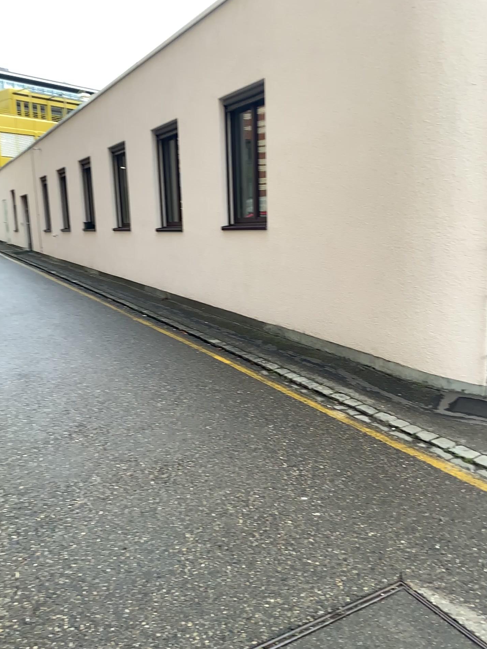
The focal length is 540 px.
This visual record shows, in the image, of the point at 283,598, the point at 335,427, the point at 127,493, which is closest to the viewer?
the point at 283,598

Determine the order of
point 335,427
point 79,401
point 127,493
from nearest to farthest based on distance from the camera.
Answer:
point 127,493
point 335,427
point 79,401

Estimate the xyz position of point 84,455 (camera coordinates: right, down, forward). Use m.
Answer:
(-1.03, 0.84, 3.51)

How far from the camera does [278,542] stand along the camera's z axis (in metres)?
2.64

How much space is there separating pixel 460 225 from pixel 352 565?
3.07 meters

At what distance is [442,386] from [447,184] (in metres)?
1.72

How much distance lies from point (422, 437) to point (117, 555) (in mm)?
2346

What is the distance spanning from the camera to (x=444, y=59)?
14.3 ft

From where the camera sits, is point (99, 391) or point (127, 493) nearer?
point (127, 493)

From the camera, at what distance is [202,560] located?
248 centimetres

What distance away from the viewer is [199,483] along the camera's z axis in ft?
10.5

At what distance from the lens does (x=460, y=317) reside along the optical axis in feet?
15.1

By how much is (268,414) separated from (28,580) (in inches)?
91.0

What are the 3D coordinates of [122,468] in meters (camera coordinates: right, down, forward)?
(-0.74, 0.88, 3.35)

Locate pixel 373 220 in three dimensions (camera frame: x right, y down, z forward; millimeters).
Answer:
(1193, -959, 4988)

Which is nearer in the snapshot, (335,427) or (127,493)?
(127,493)

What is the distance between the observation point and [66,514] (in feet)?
9.28

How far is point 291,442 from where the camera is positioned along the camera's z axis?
3.80 metres

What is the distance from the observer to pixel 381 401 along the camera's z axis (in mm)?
4590

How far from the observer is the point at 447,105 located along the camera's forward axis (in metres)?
4.39

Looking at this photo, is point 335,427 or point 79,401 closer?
point 335,427

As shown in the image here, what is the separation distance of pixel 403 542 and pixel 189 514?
1.09m

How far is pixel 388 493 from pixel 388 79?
352 centimetres
